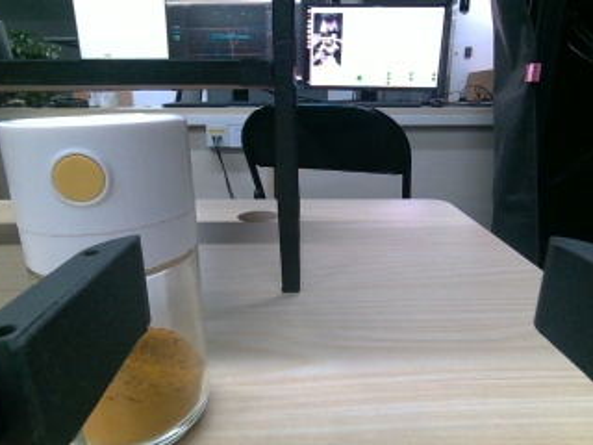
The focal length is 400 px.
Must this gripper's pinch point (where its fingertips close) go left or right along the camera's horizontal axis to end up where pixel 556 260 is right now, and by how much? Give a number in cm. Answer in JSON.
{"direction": "right", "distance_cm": 4.5}

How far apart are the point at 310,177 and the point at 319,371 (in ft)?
4.781

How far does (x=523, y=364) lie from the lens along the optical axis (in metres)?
0.214

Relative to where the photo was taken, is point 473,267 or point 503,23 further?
point 503,23

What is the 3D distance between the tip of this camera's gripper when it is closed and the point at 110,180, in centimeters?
7.7

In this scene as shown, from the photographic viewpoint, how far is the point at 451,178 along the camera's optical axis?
63.19 inches

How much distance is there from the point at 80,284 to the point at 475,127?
168.2 centimetres

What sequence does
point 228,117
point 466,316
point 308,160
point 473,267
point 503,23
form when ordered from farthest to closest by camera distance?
point 228,117, point 503,23, point 308,160, point 473,267, point 466,316

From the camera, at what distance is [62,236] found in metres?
0.134

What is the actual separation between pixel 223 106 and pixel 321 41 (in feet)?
1.760

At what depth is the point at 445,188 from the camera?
1.619 metres

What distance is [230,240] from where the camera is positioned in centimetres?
41.8

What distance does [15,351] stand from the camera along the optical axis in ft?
0.168

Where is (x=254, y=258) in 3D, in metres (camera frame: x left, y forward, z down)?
(0.038, 0.367, 0.033)

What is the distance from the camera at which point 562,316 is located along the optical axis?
84 mm

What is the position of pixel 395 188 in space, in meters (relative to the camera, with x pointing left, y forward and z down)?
(-0.405, 1.641, -0.140)

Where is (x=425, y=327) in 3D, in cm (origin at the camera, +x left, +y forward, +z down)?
(-8.1, 25.3, 6.6)

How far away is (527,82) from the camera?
1188mm

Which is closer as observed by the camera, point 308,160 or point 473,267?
point 473,267

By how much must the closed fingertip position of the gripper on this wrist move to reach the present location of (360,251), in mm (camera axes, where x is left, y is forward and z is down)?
(-50, 270, 21)

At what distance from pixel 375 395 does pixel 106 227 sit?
0.142 metres

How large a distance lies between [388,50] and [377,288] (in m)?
1.694

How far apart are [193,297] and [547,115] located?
136.5 centimetres

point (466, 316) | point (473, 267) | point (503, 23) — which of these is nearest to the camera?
point (466, 316)

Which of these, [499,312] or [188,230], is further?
[499,312]

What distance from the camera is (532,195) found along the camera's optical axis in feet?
4.009

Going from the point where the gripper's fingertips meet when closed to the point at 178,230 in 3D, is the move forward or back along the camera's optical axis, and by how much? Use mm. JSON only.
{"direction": "forward", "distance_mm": 39}
